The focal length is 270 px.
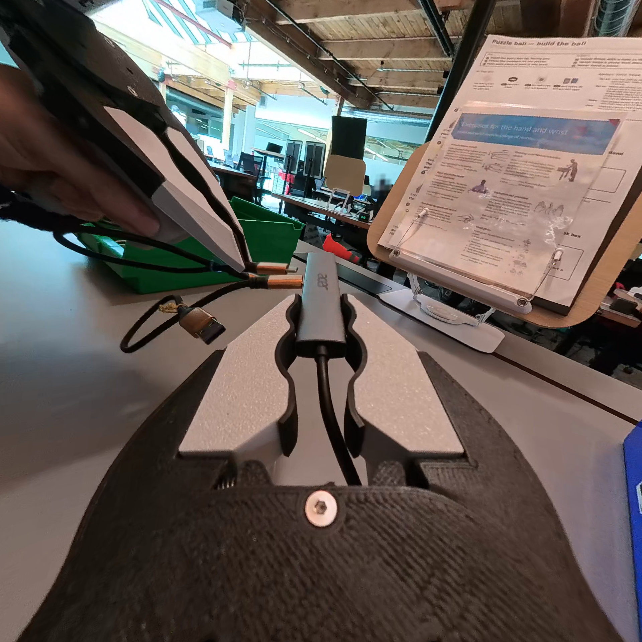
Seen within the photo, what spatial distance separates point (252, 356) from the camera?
0.296 ft

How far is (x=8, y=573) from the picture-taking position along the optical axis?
0.115m

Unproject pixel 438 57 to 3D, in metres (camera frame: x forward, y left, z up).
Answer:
(4.538, -1.974, 4.436)

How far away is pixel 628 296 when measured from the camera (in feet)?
4.933

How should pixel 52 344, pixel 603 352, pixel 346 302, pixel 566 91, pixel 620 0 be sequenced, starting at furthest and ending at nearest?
pixel 620 0
pixel 603 352
pixel 566 91
pixel 52 344
pixel 346 302

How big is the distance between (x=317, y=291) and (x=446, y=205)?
0.406 meters

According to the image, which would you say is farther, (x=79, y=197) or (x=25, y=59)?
(x=79, y=197)

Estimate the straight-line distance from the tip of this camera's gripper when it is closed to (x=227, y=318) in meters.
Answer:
0.222

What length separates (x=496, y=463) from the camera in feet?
0.199

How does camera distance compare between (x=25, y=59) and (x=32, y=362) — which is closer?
(x=25, y=59)

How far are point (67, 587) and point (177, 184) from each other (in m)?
0.165

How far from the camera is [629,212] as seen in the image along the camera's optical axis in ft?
1.148

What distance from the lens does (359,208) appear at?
2393mm

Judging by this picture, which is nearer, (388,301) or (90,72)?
(90,72)

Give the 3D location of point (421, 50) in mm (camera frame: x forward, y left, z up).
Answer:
(4681, -1741, 4693)

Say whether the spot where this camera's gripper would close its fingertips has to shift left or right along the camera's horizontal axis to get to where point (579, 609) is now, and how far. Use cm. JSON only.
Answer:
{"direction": "right", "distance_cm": 4.0}

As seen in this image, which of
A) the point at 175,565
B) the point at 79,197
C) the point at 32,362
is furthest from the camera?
the point at 32,362

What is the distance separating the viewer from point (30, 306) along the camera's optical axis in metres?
0.266

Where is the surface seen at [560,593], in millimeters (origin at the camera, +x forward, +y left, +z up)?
(43, -39, -44)

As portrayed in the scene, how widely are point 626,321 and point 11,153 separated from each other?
1829 mm

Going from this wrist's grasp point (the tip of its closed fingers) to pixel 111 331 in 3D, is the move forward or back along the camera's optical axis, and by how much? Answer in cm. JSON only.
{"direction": "forward", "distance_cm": 11.1}

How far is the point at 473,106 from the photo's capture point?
46.1 centimetres

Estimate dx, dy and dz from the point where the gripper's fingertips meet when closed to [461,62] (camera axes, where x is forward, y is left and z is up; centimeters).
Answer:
(54.8, -36.5, 65.8)

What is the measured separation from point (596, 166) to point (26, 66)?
1.897ft

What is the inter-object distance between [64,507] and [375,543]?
179 millimetres

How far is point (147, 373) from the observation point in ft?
0.749

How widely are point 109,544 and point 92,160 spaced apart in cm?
18.5
